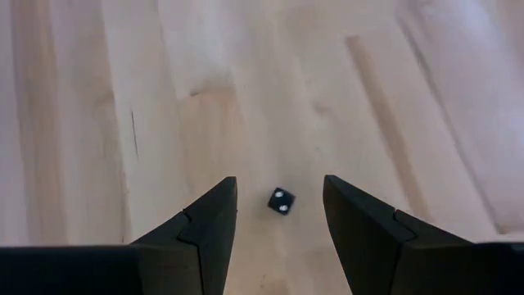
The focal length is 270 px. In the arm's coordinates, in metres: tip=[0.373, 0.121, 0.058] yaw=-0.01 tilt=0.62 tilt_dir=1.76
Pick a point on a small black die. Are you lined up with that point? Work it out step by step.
Small black die: pixel (282, 197)
Going straight down, the gripper lands at: (292, 201)
Gap right in the image: about -0.006 m
Gap up in the image: about 0.002 m
Image right, in the arm's axes = (cos(yaw), sin(yaw)) = (cos(-0.01), sin(-0.01)) = (1.000, -0.010)
Image up, in the arm's axes = (-sin(yaw), cos(yaw)) = (0.010, 1.000)
Move = gap right * image right + gap up * image up = -0.006 * (1.000, -0.010) + 0.002 * (0.010, 1.000) = (-0.006, 0.002) m
New position = tip + move = (0.373, 0.121) + (-0.006, 0.002) = (0.367, 0.123) m
Distance to move = sqrt((-0.006)^2 + 0.002^2) = 0.006 m
Lined up (within 0.02 m)? 0.006 < 0.02, so yes
